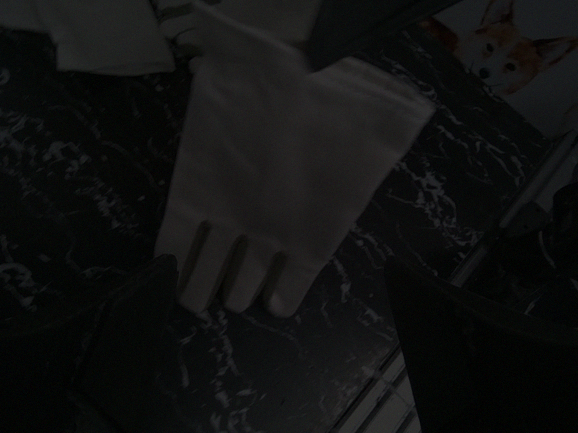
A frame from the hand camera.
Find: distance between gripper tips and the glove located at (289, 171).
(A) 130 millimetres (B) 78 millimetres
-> B
